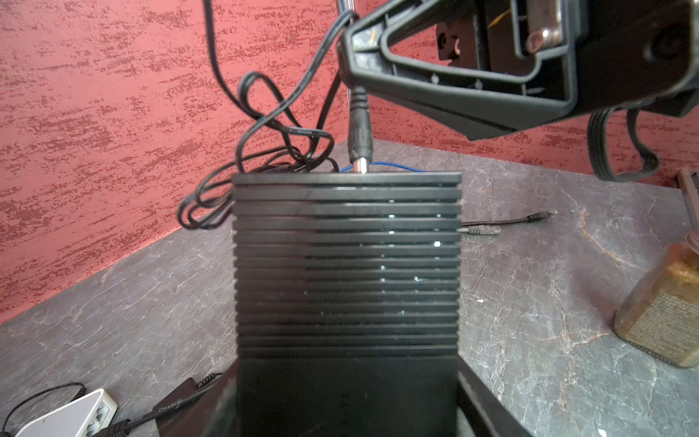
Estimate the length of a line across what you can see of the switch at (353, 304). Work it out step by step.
Real span ≈ 6.3 cm
Opposite edges: (236, 304), (458, 304)
Span in the image = 458 - 236 = 222 px
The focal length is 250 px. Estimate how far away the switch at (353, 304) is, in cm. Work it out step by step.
Distance = focal length · real span / span in the image = 250 · 6.3 / 222 = 7.1 cm
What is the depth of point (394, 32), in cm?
8.7
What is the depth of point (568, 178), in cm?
46.9
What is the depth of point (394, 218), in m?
0.07
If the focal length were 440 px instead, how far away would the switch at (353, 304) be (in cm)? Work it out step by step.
Distance = focal length · real span / span in the image = 440 · 6.3 / 222 = 12.5 cm
